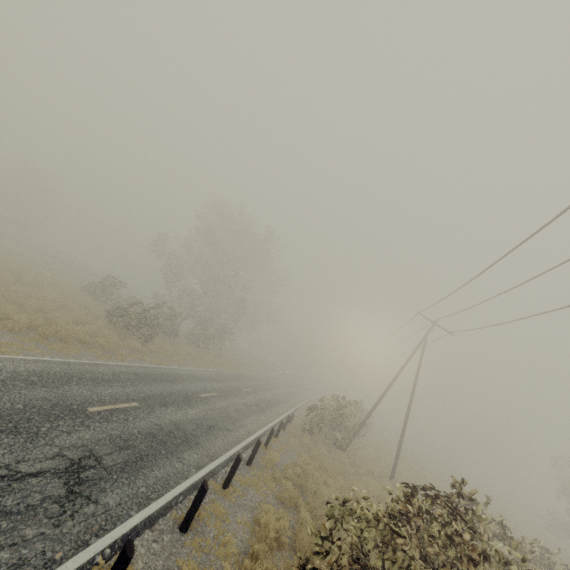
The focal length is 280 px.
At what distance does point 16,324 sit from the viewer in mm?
11859

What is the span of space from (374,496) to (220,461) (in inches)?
389

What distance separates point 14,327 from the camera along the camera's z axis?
11844mm

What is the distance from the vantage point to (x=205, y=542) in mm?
6324

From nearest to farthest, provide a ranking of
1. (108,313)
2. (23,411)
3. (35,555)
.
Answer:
(35,555) < (23,411) < (108,313)

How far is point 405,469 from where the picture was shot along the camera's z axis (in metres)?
24.4

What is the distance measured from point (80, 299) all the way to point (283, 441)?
2020 cm

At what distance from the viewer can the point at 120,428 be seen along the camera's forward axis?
27.5 ft

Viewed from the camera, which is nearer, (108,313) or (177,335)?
(108,313)

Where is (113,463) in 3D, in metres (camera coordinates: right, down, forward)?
(-4.14, 4.31, 6.88)

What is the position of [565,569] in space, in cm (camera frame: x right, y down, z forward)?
(1110, 1127, 1129)

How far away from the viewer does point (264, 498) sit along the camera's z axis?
931 cm

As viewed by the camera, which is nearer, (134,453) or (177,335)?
(134,453)

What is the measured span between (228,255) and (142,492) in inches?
1216

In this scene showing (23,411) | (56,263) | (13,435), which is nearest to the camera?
(13,435)

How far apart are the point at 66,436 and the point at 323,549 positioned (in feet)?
25.7

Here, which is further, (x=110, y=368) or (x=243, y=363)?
(x=243, y=363)

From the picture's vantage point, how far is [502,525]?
892cm
